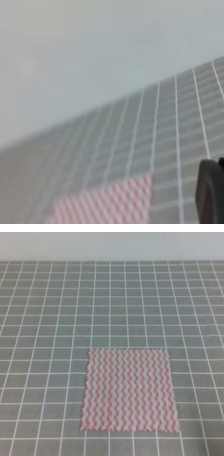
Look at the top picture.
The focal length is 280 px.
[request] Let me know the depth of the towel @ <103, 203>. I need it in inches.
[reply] Approximately 18.1 in.
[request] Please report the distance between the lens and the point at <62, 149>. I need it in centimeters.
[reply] Maybe 73.7 cm.
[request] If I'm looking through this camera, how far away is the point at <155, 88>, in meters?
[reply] 0.774 m or so.
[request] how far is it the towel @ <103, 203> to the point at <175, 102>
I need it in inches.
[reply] That's roughly 11.6 in.
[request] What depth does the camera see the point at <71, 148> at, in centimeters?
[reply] Around 71.2 cm.
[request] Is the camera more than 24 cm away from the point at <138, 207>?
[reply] yes
